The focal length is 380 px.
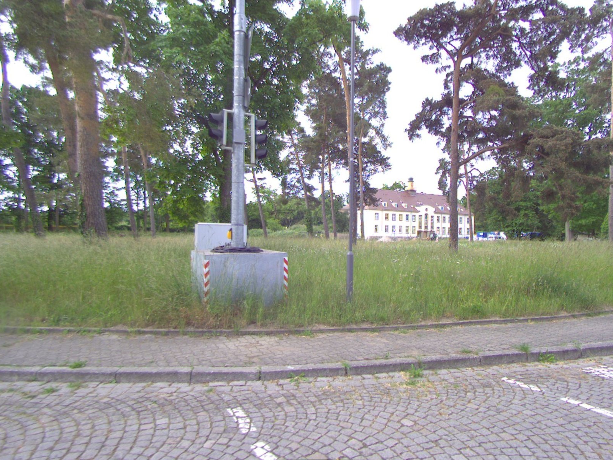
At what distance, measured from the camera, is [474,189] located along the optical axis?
18.9m

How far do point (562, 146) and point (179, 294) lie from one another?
47.2 feet

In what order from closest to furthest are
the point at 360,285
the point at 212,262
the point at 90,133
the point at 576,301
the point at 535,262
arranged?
the point at 212,262
the point at 360,285
the point at 576,301
the point at 535,262
the point at 90,133

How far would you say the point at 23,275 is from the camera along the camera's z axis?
667 centimetres

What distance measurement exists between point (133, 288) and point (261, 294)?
6.92 ft

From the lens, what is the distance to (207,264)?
5.93 meters

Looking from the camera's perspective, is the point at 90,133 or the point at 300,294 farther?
the point at 90,133

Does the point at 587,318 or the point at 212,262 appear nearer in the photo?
the point at 212,262

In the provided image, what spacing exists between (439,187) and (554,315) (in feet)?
213

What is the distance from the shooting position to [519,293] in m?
7.10

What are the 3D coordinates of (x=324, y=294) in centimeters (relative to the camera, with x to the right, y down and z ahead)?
(31, 107, 649)

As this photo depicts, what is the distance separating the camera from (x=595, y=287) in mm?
8203

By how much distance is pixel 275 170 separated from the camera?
2026cm

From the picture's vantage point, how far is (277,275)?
21.1 ft

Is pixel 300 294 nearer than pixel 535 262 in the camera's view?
Yes

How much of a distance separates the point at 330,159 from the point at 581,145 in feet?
126

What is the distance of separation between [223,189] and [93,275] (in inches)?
494

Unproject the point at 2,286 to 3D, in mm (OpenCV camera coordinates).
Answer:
(-4958, 895, 6348)

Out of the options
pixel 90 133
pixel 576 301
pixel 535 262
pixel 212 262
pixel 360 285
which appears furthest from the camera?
pixel 90 133

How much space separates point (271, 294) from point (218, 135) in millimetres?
2807

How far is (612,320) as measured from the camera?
6482mm

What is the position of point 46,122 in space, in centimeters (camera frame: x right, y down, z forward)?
(-531, -211, 793)

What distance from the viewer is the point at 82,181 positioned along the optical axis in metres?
10.9
